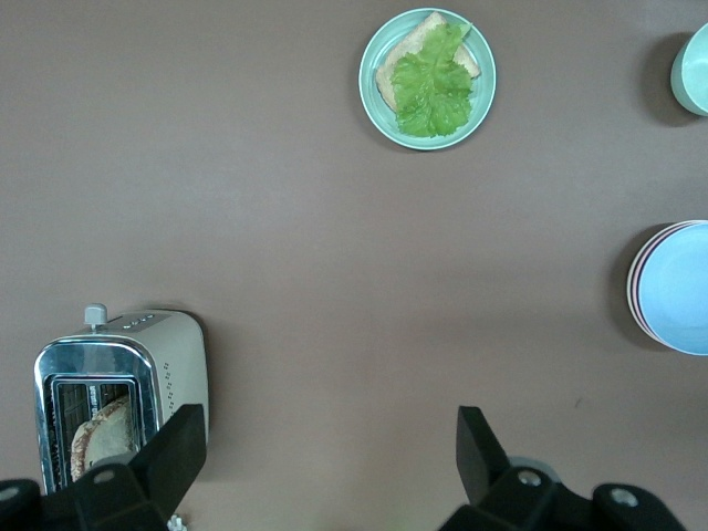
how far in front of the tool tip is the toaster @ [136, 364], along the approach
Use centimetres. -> 33.7 centimeters
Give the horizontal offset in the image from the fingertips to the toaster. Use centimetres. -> left 25.3 centimeters
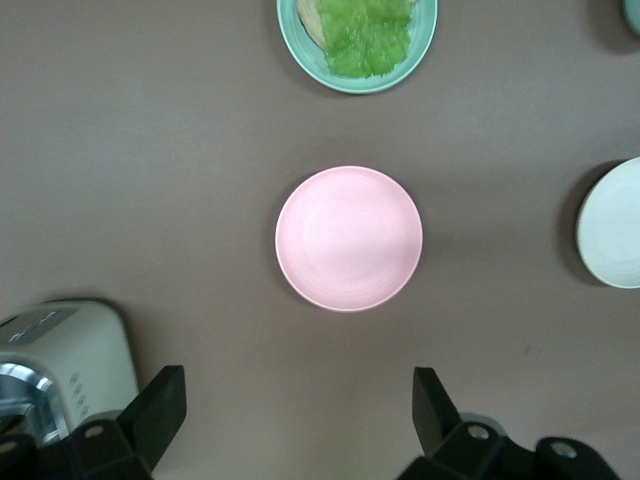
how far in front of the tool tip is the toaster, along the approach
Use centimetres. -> 22.3 centimeters
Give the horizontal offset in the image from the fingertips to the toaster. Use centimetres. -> left 25.3 centimeters
